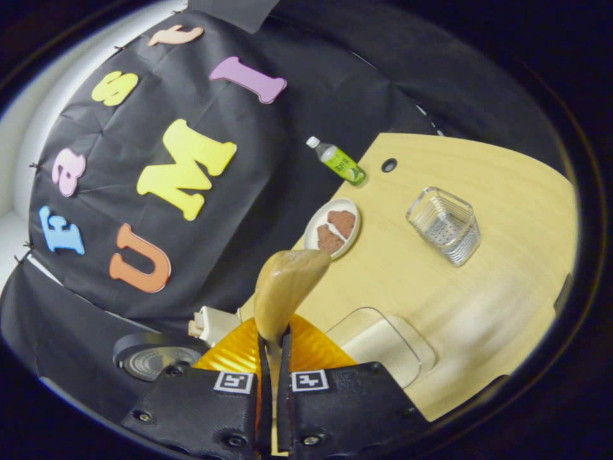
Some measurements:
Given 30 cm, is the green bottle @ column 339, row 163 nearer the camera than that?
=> nope
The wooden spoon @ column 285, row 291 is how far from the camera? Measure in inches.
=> About 3.7 in from the camera.
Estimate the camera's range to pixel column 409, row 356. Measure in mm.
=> I'd estimate 240 mm.
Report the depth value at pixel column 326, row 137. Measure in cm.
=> Close to 73.5 cm.
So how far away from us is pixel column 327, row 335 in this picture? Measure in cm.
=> 40.1 cm.
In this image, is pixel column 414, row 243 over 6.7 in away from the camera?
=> yep
